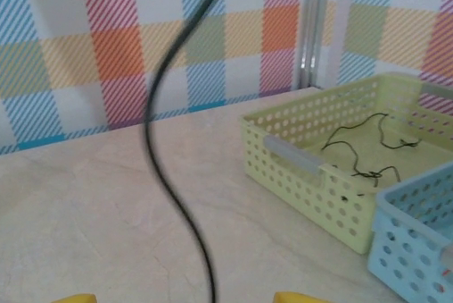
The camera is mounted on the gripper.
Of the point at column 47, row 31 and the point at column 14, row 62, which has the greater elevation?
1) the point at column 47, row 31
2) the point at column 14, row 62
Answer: 1)
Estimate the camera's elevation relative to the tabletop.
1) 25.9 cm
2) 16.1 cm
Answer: 1)
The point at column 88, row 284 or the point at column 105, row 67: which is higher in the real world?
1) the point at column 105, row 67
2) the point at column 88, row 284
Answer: 1)
